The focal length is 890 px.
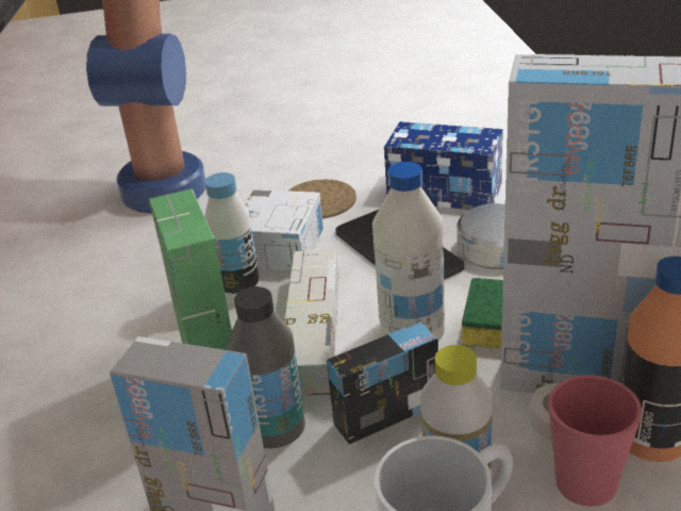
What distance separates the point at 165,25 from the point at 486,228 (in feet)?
3.219

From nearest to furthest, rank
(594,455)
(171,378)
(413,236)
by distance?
1. (171,378)
2. (594,455)
3. (413,236)

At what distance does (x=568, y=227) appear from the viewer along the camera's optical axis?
0.683 m

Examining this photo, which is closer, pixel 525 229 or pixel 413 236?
pixel 525 229

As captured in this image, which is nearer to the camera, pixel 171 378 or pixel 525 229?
pixel 171 378

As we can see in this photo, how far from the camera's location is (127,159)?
1.234 m

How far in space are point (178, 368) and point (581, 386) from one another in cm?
30.5

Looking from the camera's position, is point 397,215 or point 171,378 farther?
point 397,215

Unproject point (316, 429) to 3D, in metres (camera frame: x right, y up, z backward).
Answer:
(-0.021, -0.151, -0.770)

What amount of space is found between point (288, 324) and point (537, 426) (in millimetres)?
246

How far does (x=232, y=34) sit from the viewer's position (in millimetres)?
1619

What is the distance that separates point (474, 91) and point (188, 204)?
0.679 meters

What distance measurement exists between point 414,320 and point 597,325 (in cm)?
17.3

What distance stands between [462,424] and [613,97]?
254mm

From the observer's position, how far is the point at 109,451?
768 mm

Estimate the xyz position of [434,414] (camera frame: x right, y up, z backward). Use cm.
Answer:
(6.9, -11.6, -65.0)

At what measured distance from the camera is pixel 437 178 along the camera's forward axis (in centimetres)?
103.9

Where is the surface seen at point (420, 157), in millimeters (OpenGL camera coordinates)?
(93, 114, -1030)

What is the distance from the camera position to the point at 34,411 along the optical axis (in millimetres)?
819

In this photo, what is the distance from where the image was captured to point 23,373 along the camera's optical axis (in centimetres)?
86.6

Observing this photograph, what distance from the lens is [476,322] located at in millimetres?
829

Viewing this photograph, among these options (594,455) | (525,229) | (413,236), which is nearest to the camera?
(594,455)

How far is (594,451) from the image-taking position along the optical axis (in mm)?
635
